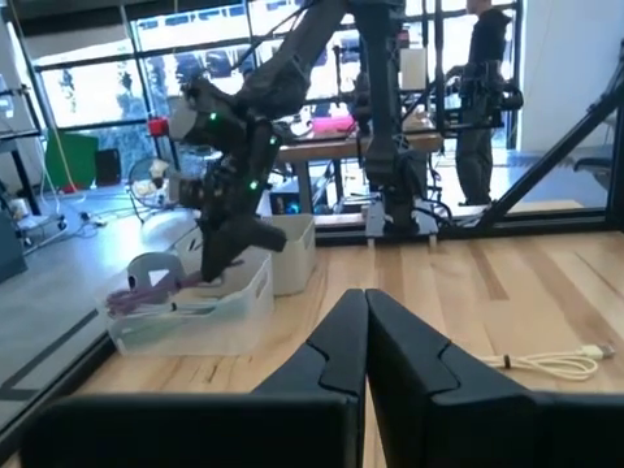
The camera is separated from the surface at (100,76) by 443.3 cm.
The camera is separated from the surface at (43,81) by 445.5 cm.
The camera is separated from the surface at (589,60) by 380.5 cm.
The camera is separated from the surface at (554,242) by 66.2 cm.
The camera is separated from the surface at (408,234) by 72.4 cm.
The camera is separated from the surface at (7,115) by 375.4 cm.
